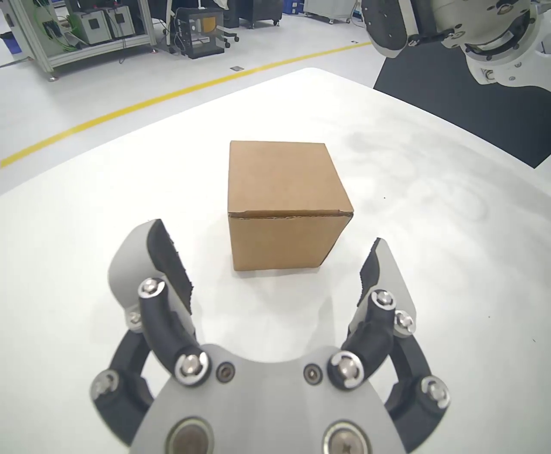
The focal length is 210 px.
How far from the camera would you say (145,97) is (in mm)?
1643

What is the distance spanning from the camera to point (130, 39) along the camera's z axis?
2.058 metres

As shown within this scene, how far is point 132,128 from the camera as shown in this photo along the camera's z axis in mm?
1379

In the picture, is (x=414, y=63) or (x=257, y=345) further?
(x=414, y=63)

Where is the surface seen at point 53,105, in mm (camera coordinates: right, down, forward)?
(-1759, -1015, 1507)

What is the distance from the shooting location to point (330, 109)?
15.33 inches

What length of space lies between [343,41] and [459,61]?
12.844 feet

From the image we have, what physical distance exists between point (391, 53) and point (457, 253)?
0.707 feet

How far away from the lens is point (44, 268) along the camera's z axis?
0.570 ft

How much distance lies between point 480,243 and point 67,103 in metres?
2.528

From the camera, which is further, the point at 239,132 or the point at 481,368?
the point at 239,132

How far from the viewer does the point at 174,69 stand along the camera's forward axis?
2.039 meters

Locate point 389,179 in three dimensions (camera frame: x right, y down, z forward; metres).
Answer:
(0.170, -0.070, 0.283)

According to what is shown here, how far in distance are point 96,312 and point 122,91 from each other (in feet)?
7.492

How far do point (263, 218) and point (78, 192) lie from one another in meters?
0.246

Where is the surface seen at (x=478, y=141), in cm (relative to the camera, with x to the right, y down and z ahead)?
(42.5, -18.0, 38.2)

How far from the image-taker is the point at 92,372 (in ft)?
0.438

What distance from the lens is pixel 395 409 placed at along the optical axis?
6.1 centimetres

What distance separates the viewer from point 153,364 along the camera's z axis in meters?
0.141

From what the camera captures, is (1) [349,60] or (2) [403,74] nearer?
(2) [403,74]

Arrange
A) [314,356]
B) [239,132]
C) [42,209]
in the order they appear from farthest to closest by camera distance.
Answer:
[239,132], [42,209], [314,356]

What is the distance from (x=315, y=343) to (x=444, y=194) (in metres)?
0.279

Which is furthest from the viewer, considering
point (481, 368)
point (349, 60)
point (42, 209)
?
point (349, 60)
